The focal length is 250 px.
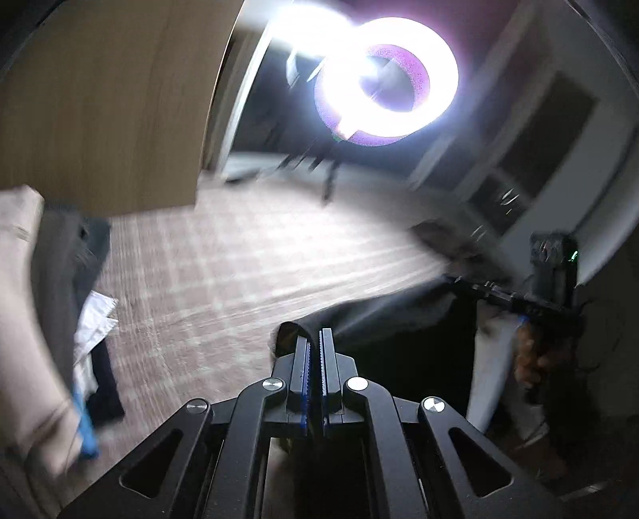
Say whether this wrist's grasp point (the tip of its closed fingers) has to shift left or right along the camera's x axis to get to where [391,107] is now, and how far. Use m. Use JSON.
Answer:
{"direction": "right", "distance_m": 0.175}

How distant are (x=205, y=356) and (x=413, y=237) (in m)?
0.64

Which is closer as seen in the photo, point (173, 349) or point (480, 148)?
point (173, 349)

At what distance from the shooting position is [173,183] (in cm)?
34.5

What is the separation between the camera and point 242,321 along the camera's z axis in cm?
30.9

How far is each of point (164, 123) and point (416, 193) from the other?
1.04m

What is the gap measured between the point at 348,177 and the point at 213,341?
0.67 metres

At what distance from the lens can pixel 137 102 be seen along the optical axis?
0.22m

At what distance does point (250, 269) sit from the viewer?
0.37 meters

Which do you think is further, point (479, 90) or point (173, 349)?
point (479, 90)

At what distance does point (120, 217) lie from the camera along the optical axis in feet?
1.02

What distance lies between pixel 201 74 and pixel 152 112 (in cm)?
9.1

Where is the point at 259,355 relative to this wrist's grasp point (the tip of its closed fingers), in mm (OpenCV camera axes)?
(-71, 73, 157)

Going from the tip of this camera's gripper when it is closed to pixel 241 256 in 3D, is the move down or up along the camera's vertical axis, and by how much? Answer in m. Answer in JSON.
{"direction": "up", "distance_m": 0.055}

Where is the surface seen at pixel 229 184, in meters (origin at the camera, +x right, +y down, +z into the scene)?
(-0.188, -0.183, 0.485)

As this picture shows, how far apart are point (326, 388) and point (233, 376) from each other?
0.23 metres

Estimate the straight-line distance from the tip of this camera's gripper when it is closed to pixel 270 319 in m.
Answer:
0.21

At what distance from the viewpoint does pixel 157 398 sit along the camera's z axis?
0.20m

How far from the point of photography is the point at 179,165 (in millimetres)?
331

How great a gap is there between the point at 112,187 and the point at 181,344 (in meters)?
0.27

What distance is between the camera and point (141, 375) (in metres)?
0.20

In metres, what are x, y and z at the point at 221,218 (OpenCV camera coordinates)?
(-0.172, -0.092, 0.413)

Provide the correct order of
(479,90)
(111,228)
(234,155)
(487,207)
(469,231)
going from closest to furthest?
(111,228) < (234,155) < (479,90) < (469,231) < (487,207)

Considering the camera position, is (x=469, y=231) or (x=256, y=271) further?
(x=469, y=231)

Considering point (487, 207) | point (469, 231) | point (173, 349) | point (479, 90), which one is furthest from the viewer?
point (487, 207)

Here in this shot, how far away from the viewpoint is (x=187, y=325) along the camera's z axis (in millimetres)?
270

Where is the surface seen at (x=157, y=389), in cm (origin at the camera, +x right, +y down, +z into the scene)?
(-17.4, 13.2, 20.3)
